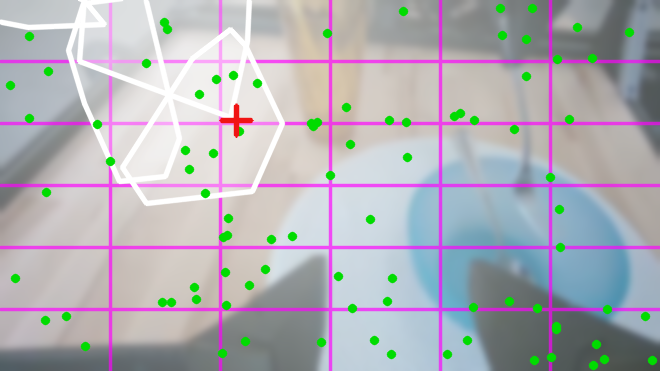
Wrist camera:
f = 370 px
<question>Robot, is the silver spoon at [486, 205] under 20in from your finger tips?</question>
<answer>yes</answer>
